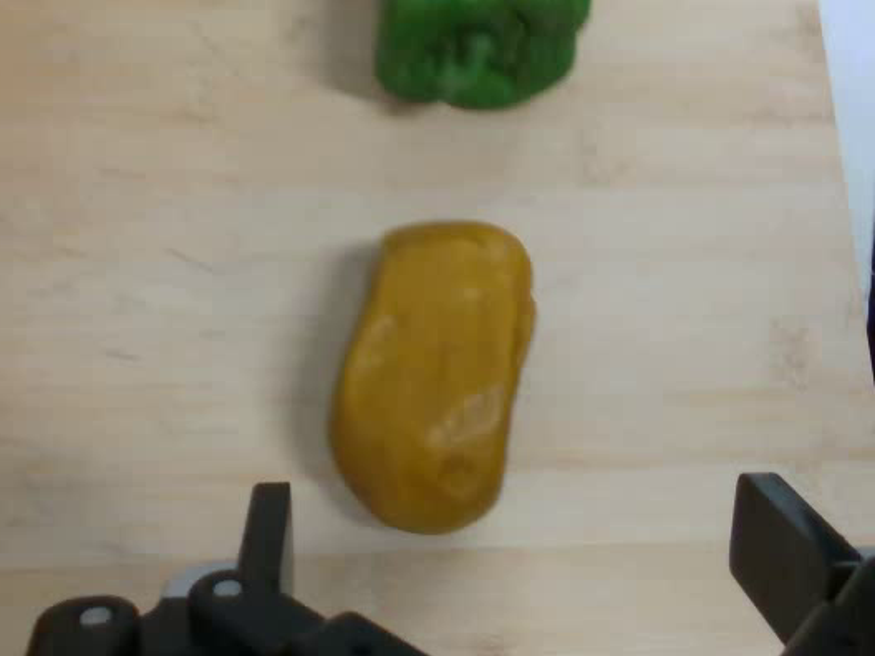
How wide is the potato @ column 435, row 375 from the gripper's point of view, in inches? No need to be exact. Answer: 2 inches
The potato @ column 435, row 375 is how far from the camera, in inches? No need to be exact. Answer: 11 inches
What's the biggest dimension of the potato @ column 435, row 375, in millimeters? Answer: 92 millimeters
